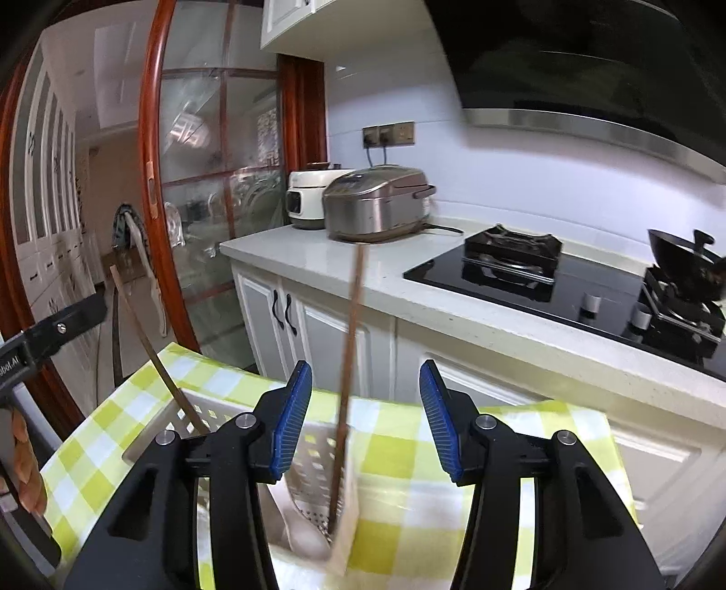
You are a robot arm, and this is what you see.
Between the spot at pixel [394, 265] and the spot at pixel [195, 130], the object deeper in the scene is the spot at pixel [195, 130].
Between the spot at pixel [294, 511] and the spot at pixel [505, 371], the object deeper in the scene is the spot at pixel [505, 371].
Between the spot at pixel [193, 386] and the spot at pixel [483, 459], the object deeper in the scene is the spot at pixel [193, 386].
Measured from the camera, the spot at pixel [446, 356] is 463 mm away.
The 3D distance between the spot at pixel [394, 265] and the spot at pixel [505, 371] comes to 323 mm.
